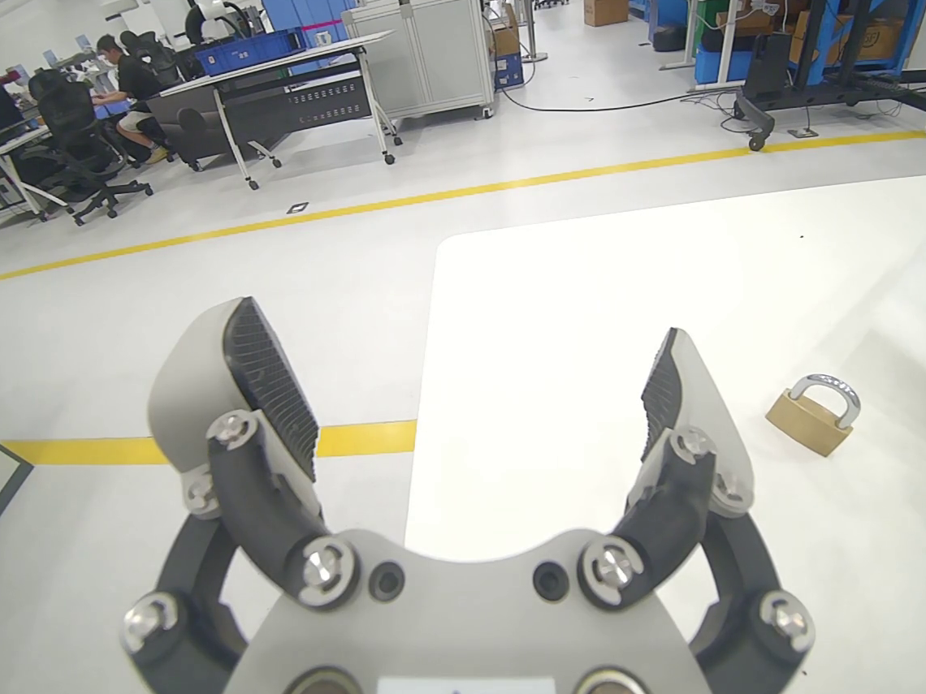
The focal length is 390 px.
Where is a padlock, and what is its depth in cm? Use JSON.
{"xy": [798, 415], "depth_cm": 25.9}
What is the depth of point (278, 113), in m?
2.660
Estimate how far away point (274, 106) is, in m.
2.631
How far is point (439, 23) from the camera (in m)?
2.650
